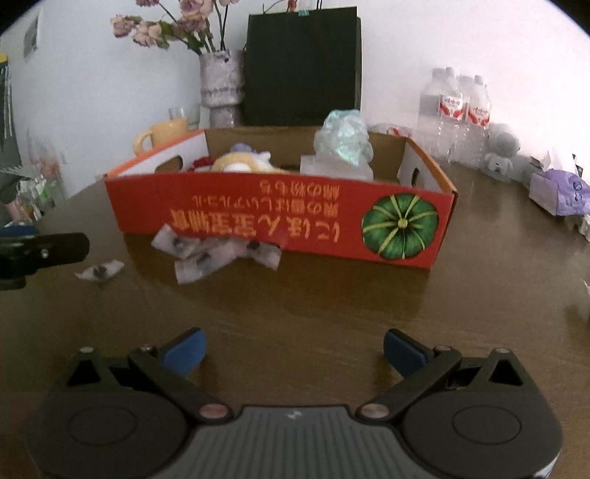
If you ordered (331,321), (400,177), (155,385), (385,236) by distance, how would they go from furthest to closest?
(400,177) > (385,236) > (331,321) > (155,385)

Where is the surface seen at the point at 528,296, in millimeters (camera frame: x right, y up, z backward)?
(222, -29, -189)

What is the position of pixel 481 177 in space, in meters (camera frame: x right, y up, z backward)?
(0.395, 0.188, -0.461)

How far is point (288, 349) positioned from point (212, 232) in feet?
0.442

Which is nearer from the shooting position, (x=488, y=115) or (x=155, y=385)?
(x=155, y=385)

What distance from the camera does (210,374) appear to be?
14.6 cm

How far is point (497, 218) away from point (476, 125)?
0.969 ft

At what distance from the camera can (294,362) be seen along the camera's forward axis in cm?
15.4

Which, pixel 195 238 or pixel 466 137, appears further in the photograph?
pixel 466 137

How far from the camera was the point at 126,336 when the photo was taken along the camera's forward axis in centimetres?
16.3

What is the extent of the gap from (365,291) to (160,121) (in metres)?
0.951

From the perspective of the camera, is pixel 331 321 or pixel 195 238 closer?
pixel 331 321

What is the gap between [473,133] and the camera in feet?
1.516

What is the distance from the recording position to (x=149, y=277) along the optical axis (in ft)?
0.697

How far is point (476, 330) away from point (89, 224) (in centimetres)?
45.4

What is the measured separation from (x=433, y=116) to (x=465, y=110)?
8.7 cm

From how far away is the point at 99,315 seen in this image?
17.7 centimetres

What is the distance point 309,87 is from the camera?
488 mm

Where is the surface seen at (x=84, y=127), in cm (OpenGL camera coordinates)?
(-103.4, 68.1, -91.7)

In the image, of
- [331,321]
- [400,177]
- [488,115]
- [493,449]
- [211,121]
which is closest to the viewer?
[493,449]

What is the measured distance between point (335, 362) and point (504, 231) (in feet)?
0.984

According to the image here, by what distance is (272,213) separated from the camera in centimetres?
21.5

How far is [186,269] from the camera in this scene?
21.2 centimetres
